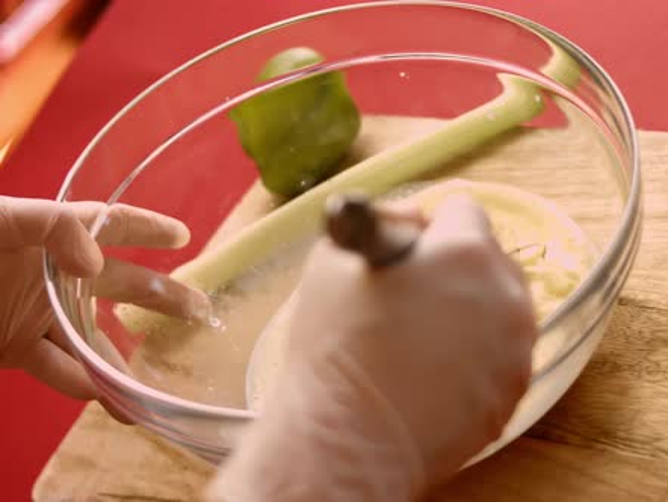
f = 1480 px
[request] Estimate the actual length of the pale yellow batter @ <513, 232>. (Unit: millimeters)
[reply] 190 millimeters.
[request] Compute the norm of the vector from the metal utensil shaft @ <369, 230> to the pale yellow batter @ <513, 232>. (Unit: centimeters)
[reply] ~29.6 centimeters
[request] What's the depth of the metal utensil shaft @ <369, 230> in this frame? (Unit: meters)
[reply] The metal utensil shaft @ <369, 230> sits about 0.521 meters away.
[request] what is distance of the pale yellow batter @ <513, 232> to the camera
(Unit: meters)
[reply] It's 0.810 meters away.
